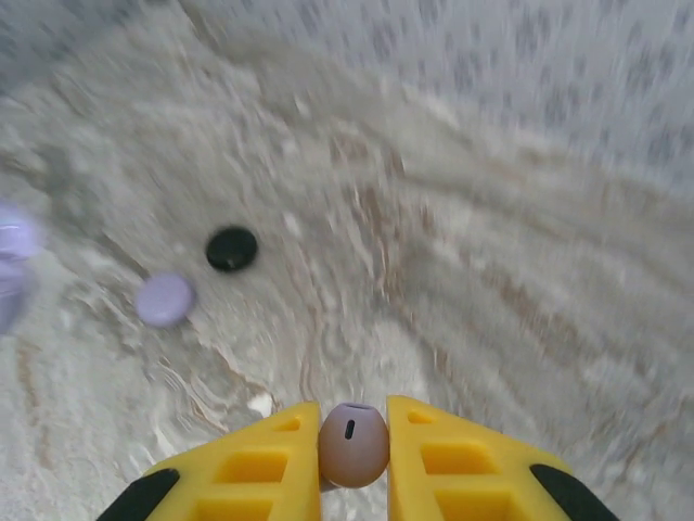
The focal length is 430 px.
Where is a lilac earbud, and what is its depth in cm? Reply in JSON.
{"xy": [352, 436], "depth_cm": 8.5}
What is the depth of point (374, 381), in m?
0.350
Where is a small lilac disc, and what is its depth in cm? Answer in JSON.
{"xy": [165, 299], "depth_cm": 37.2}
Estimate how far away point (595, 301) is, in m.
0.385
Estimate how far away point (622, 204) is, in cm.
44.3
